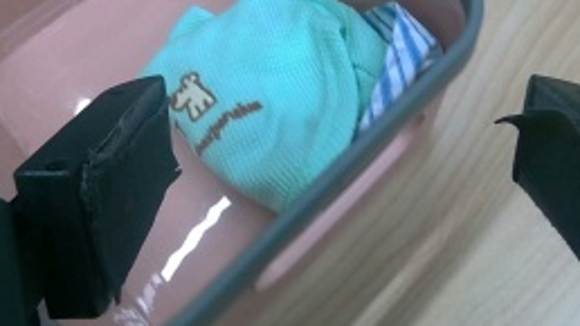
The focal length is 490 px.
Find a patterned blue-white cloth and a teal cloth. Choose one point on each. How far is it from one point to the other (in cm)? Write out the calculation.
Patterned blue-white cloth: pixel (414, 50), depth ≈ 20.8 cm
Teal cloth: pixel (268, 66), depth ≈ 22.6 cm
Gap across the image ≈ 6.4 cm
Depth gap = 22.6 - 20.8 = 1.8 cm
Total distance = √(gap across the image² + depth gap²) = √(6.4² + 1.8²) = 6.6 cm
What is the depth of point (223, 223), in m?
0.239
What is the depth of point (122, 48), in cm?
30.1
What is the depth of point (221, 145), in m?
0.213
